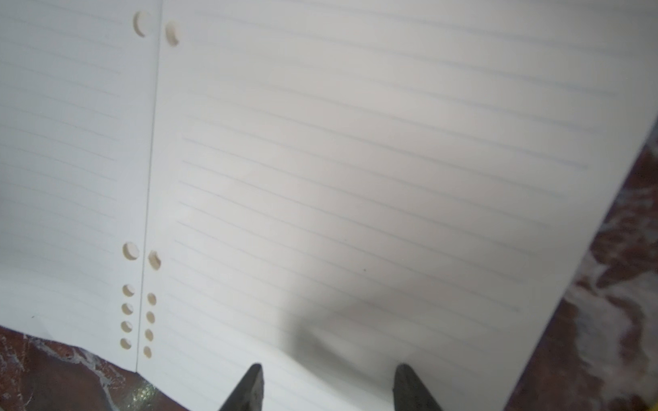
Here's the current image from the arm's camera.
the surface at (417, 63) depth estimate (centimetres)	7.8
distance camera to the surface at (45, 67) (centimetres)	11.7
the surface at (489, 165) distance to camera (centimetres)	7.7
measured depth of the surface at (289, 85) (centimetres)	8.9
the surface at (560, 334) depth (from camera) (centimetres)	8.0
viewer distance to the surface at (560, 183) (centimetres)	7.4
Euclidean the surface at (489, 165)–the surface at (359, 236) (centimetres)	4.3
